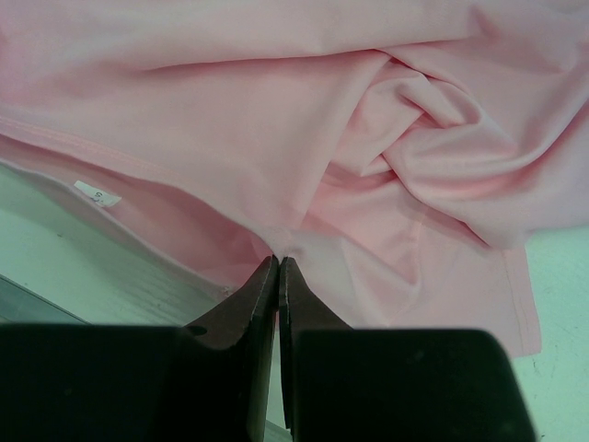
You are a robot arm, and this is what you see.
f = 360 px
Checking pixel (522,234) against pixel (179,179), the farther from the camera turns out to be pixel (522,234).
The image puts the t-shirt at pixel (277,138) at a depth of 247 millimetres.
Looking through the camera, pixel (385,176) is about 263 millimetres away.
Of the pair pixel (353,340) and pixel (31,75), the one farther out is pixel (31,75).
The distance from the camera to pixel (303,153) comes out to 244 millimetres.
